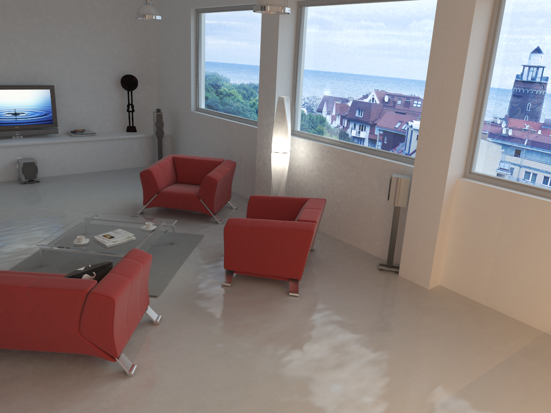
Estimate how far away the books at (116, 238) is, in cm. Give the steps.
Edges: (93, 237), (135, 239)
Physical span: about 46.0 cm
Span in pixels = sqrt((135 - 93)^2 + (239 - 237)^2) = 42 px
Focal length: about 480 px
Depth = focal length * physical span / span in pixels = 480 * 46.0 / 42 = 525.7 cm
